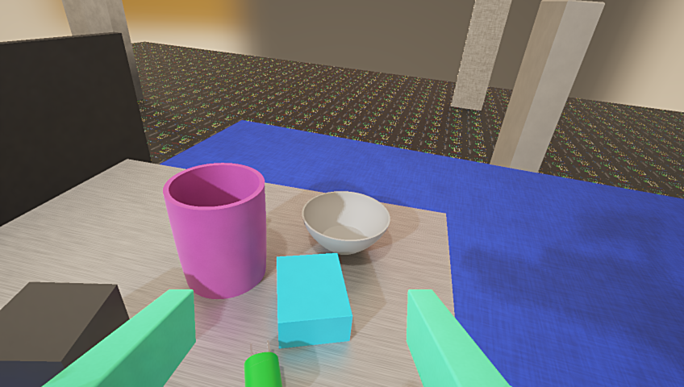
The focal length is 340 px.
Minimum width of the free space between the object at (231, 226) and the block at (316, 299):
1.4 cm
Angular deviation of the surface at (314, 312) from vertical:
90°
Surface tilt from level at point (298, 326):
90°
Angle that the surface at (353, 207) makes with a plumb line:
31°
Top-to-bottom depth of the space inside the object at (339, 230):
3.4 cm
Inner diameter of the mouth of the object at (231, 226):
7.4 cm
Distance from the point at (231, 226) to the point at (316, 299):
9.1 cm
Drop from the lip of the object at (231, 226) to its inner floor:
9.6 cm
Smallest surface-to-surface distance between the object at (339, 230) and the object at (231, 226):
3.9 cm
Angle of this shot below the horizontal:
30°
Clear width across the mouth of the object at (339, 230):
9.2 cm
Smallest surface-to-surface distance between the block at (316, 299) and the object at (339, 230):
0.8 cm
